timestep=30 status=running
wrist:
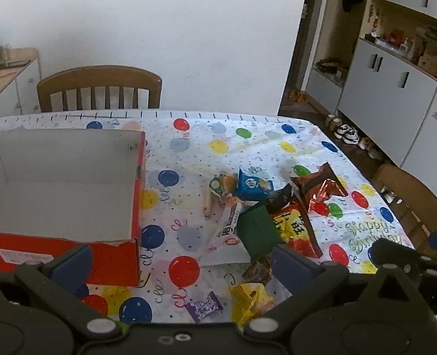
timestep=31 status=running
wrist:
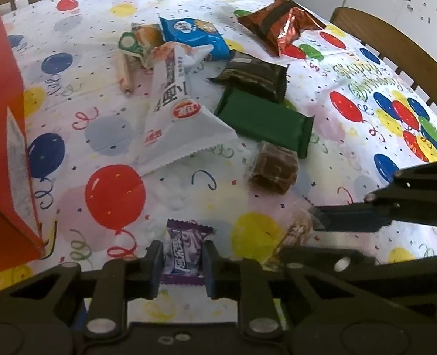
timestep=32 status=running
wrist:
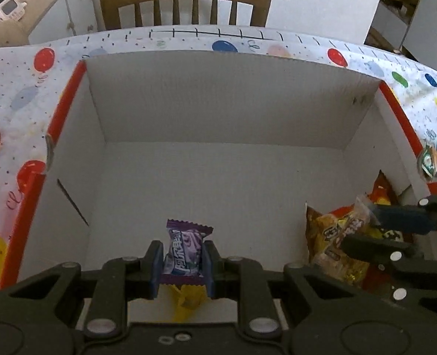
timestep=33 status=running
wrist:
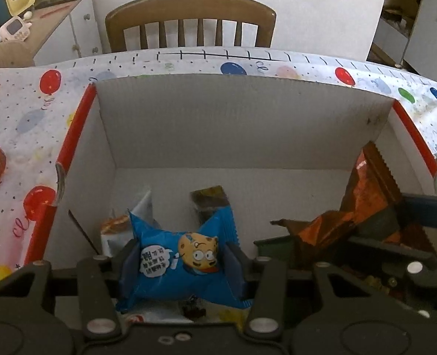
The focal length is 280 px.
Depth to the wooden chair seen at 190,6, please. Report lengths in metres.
0.6
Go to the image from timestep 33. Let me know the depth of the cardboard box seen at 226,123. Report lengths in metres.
0.2
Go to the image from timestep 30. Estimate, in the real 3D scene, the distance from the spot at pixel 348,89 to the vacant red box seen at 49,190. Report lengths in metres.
2.7
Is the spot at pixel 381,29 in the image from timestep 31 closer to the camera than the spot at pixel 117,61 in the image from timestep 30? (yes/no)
yes
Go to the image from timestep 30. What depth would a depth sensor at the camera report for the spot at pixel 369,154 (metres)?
2.3
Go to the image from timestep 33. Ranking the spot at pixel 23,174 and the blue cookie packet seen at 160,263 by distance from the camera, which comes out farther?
spot at pixel 23,174
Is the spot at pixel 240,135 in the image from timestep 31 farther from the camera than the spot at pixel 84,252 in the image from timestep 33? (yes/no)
yes
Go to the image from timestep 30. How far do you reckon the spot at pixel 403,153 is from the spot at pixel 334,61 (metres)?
1.5
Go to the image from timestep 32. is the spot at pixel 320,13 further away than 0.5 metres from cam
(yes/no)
yes
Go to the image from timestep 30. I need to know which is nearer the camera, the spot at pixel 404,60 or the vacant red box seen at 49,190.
vacant red box seen at 49,190
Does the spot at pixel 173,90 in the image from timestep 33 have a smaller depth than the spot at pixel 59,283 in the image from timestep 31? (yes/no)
no
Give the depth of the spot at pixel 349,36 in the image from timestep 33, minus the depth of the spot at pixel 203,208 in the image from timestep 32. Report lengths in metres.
0.8
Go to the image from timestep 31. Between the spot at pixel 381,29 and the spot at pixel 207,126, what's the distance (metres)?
0.6
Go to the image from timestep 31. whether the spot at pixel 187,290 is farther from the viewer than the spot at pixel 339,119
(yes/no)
no
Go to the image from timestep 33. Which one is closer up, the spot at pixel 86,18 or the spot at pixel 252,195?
spot at pixel 252,195
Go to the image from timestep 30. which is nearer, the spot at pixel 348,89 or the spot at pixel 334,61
spot at pixel 348,89
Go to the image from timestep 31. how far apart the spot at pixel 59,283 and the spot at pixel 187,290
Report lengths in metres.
0.1
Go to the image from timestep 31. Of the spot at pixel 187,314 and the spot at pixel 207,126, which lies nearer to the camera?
spot at pixel 187,314
